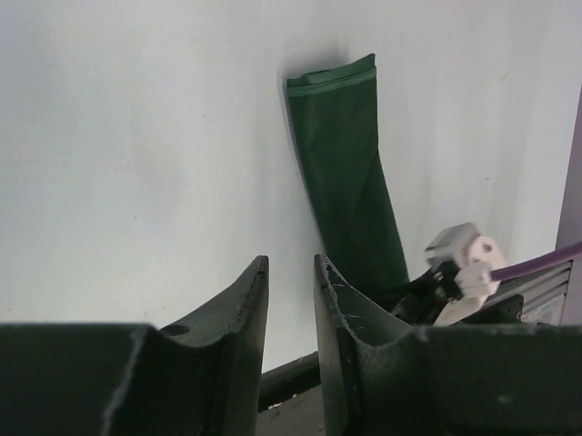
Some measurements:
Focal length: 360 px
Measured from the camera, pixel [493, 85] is 469 mm away.
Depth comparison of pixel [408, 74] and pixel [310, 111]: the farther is pixel [408, 74].
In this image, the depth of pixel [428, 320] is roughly 264 mm.
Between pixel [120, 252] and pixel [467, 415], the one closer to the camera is pixel [467, 415].
